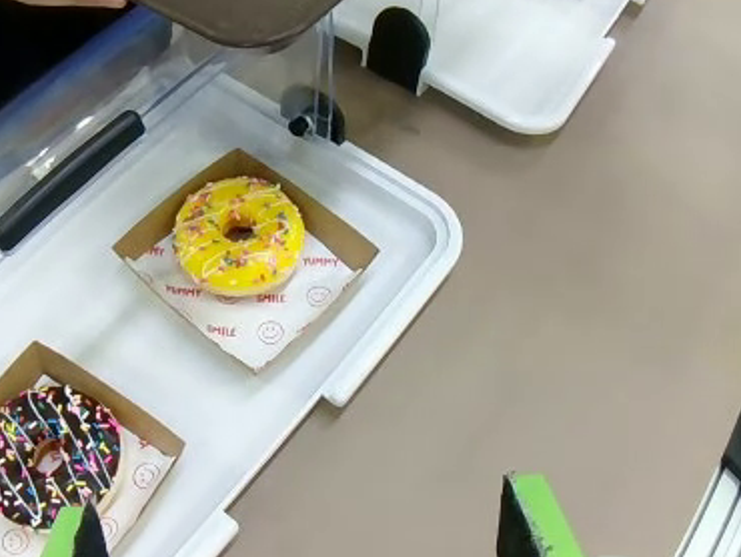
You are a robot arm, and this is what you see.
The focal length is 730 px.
If this image were a map with north pointing down, which of the sprinkled donut seen at (51, 443) or the yellow donut seen at (239, 229) would lie further north? the sprinkled donut
In a top-to-bottom list of what's in the photo, would the yellow donut seen at (239, 229) be placed after the sprinkled donut seen at (51, 443)? no
